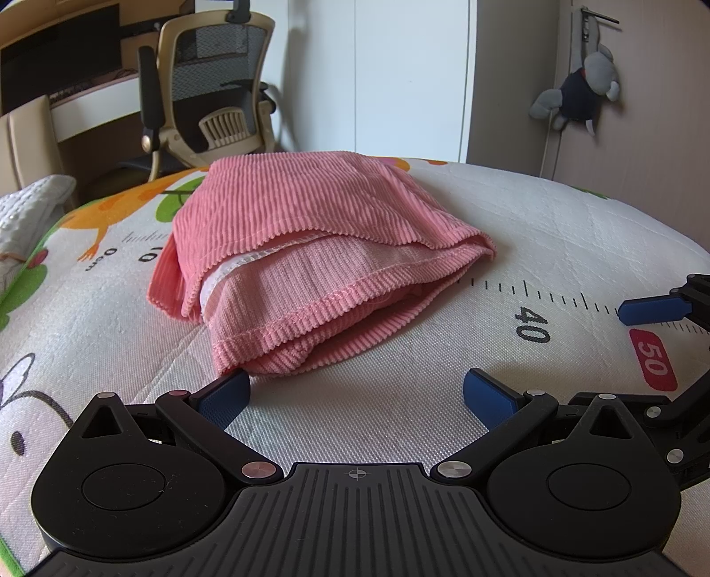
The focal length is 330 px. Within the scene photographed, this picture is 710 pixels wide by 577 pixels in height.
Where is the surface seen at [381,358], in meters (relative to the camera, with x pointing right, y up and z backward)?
(0.014, -0.034, -0.171)

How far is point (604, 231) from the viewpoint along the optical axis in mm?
285

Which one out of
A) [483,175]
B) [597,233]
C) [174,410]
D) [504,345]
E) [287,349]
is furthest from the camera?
[483,175]

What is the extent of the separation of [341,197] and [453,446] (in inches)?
5.93

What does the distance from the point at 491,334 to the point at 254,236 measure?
143 mm

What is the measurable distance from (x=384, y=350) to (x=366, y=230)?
6.7 centimetres

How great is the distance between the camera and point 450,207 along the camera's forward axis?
0.315 meters

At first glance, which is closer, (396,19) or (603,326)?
(603,326)

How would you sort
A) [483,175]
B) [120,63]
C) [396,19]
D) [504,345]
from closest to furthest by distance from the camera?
1. [504,345]
2. [483,175]
3. [396,19]
4. [120,63]

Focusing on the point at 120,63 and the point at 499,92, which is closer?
the point at 499,92

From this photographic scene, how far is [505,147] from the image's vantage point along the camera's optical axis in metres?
0.806

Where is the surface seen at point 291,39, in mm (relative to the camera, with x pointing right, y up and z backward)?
(-241, 951, -965)

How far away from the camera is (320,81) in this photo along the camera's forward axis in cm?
96.8

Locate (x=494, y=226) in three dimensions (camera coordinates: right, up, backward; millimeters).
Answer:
(131, 62, -291)

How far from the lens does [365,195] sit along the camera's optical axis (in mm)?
213

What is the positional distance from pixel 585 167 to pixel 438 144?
1.942ft

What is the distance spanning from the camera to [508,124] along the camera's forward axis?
0.766m

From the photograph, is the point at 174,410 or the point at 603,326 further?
the point at 603,326

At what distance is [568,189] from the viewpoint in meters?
0.358

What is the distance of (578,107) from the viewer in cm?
73.3

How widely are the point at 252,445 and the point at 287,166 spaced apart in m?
0.189

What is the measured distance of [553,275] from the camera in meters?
0.231

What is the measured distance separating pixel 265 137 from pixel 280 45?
1.364 ft
